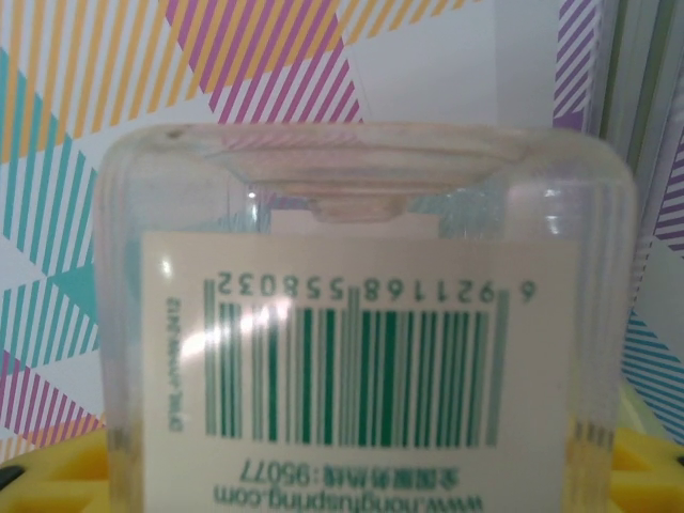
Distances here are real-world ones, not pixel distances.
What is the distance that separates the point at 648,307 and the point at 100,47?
42.7 cm

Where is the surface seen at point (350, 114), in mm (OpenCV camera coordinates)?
(8, -91, 268)

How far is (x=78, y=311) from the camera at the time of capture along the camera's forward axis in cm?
34.6

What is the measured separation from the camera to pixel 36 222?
0.29 meters

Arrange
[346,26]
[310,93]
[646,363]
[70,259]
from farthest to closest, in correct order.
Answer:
[646,363] → [70,259] → [310,93] → [346,26]

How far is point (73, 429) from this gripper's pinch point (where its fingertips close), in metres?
0.48

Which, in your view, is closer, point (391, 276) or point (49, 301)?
point (391, 276)

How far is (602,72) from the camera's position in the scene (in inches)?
10.28

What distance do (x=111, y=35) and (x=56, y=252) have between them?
16.6 cm

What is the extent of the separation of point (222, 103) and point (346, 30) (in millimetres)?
84

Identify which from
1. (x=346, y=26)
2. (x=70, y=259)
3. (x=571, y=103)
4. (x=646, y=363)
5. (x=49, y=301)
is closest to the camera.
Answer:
(x=346, y=26)

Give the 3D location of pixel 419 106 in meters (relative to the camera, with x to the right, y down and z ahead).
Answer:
(0.053, -0.098, 0.270)

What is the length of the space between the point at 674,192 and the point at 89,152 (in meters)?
0.38

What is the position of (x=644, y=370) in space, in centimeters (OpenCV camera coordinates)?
(27.4, 10.0, 37.0)

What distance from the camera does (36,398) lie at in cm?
41.0

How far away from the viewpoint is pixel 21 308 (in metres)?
0.34

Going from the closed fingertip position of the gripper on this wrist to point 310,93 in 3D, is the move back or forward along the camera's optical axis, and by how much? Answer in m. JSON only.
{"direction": "forward", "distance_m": 0.164}

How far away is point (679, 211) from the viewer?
27.7 centimetres

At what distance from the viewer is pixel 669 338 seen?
324mm

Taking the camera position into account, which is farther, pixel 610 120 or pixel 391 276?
pixel 610 120

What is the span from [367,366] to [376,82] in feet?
0.79

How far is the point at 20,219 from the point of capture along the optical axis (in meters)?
0.29

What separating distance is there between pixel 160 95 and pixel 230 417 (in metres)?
0.24

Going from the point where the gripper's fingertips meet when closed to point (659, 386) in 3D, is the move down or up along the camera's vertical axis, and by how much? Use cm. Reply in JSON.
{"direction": "down", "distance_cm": 7.5}

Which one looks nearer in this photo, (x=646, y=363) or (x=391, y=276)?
(x=391, y=276)

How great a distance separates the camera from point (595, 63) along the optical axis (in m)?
0.26

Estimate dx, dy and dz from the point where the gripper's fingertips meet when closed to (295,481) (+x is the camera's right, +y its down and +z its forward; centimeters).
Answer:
(-0.6, -0.8, -4.3)
